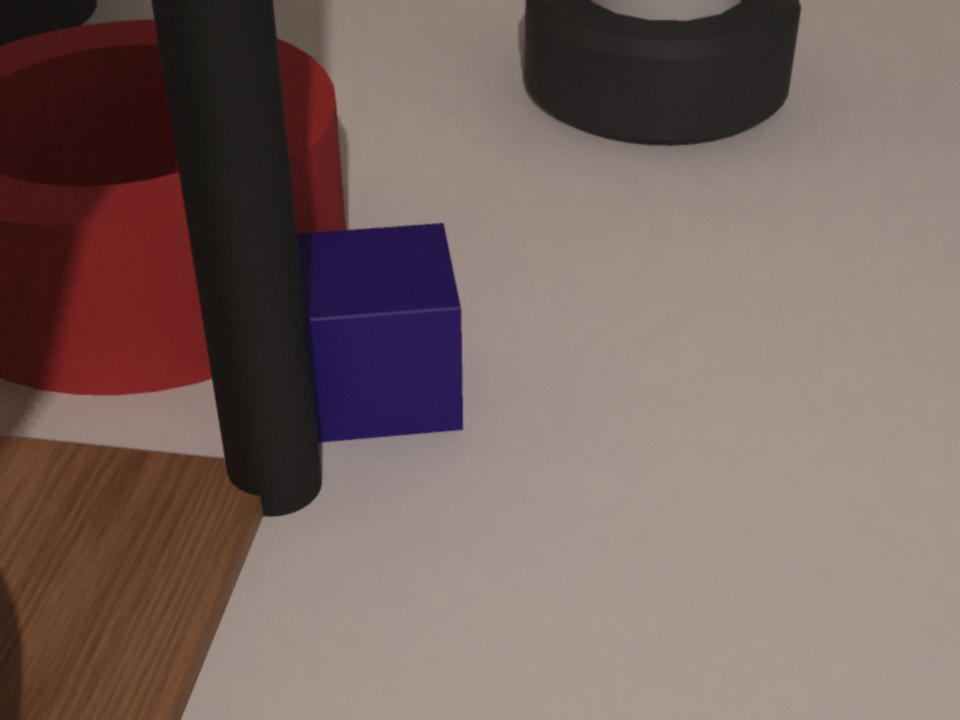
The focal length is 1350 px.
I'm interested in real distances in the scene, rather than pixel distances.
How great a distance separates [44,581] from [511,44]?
280 millimetres

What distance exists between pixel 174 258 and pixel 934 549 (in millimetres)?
177

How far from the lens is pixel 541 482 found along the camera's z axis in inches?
11.84

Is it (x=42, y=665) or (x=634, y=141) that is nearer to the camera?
(x=42, y=665)

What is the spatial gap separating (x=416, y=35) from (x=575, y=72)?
0.094 metres

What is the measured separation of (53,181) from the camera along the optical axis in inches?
14.96

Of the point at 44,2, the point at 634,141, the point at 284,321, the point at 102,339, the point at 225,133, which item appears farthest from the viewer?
the point at 44,2

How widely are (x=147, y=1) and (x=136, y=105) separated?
0.150 meters

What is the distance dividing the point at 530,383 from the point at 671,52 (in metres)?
0.128

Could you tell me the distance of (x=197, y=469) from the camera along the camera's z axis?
0.296 m

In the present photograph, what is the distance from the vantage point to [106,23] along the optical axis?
380mm

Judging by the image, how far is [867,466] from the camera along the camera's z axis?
30.4 centimetres

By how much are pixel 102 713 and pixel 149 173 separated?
0.630 feet

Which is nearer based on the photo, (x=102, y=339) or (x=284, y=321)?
(x=284, y=321)

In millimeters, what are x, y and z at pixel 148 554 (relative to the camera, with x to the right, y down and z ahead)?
(-67, 40, 275)

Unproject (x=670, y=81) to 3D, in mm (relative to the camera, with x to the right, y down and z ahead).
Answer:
(57, -83, 404)

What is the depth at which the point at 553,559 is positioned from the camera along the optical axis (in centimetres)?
28.2

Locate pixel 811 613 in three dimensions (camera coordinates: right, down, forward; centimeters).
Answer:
(6.6, 5.1, 27.0)

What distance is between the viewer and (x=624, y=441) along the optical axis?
1.022 feet

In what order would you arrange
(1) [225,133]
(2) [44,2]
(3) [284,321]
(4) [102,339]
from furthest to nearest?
(2) [44,2]
(4) [102,339]
(3) [284,321]
(1) [225,133]

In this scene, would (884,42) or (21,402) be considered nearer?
(21,402)

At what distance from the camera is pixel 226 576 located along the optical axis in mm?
271

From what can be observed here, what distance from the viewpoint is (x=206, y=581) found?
0.270 meters
